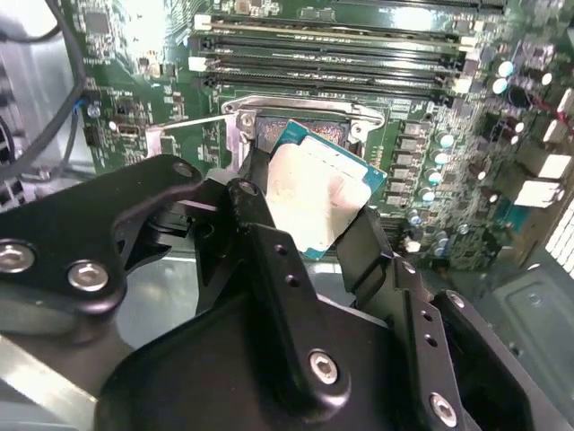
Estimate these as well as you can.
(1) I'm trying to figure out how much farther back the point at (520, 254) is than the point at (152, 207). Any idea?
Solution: About 160 millimetres.
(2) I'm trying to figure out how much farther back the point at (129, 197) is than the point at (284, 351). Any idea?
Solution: About 22 millimetres.
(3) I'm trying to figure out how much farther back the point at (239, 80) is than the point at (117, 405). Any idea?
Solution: About 162 millimetres.
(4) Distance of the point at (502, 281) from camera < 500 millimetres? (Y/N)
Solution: Y.
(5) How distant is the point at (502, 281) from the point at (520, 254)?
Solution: About 23 millimetres.
